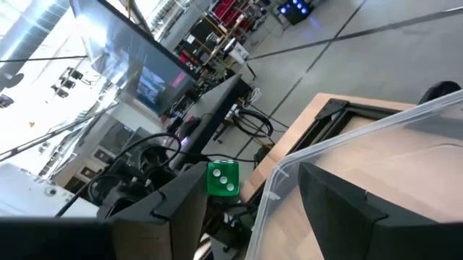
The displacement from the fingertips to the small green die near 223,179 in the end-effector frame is 0.6 in to the left, 0.1 in down and 0.2 in back.
